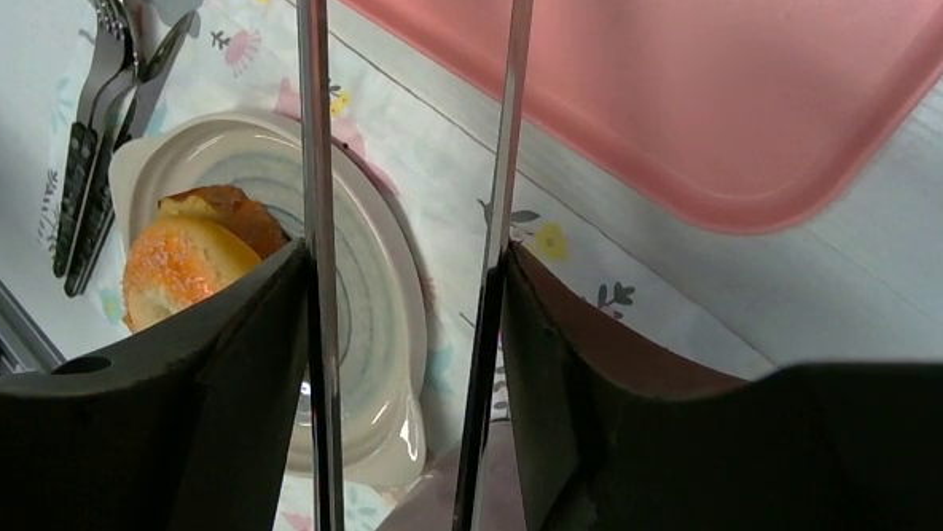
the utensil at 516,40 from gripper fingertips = 10.7 cm
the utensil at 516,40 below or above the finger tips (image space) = above
